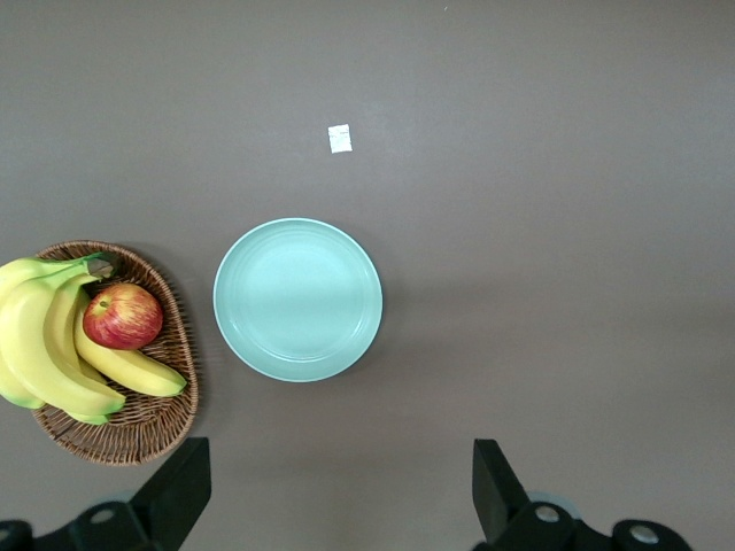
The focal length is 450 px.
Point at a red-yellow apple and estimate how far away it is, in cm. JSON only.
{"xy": [121, 316], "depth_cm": 47.1}
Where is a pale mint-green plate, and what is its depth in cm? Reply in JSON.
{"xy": [298, 300], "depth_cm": 54.6}
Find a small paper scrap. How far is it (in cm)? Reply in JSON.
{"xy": [339, 138], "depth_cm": 51.7}
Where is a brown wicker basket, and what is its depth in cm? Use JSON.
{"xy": [149, 432], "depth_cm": 55.5}
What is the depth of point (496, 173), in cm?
52.6
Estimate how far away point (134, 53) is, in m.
0.499
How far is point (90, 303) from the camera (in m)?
0.500
